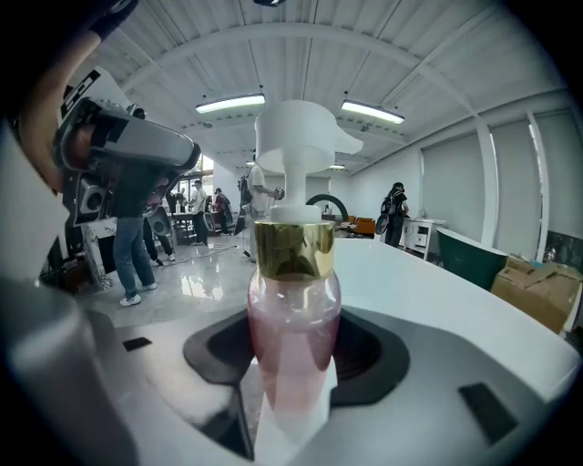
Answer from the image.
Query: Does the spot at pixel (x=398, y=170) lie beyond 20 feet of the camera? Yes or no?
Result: No
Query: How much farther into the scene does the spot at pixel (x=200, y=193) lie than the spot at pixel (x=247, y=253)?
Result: About 1.3 feet
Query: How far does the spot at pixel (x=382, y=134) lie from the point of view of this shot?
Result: About 8.3 feet
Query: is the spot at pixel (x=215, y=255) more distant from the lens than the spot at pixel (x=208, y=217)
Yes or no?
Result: No
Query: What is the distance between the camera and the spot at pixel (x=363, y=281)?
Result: About 3.1 feet
